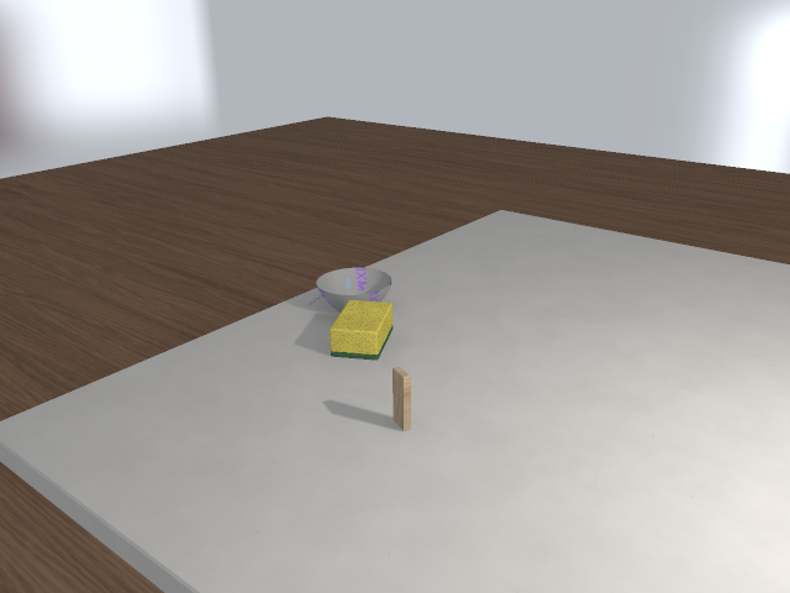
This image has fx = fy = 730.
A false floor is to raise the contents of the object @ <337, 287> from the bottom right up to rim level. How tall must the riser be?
approx. 3.7cm

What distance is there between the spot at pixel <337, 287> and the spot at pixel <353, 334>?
approx. 19.3cm

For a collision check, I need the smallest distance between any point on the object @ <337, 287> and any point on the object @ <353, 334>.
approx. 0.9cm

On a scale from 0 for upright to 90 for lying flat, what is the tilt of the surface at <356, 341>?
approx. 0°

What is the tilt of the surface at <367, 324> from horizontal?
approx. 0°

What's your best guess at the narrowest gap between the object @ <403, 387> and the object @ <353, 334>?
approx. 13.4cm

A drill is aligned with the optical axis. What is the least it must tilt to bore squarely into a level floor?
approx. 67°

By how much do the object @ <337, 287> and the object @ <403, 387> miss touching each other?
approx. 24.8cm

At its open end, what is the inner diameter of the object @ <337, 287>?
approx. 10.3cm

